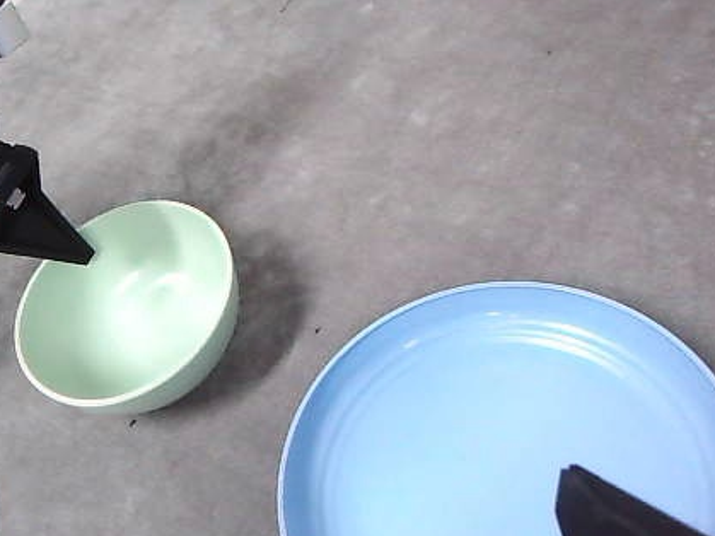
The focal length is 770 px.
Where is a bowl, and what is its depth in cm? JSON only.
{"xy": [128, 309], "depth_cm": 49.1}
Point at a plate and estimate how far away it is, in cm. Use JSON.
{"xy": [517, 499], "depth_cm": 34.7}
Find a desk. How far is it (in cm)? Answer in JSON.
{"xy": [449, 91], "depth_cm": 51.5}
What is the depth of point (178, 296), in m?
0.483
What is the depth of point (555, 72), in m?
0.489
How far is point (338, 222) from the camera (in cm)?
48.4
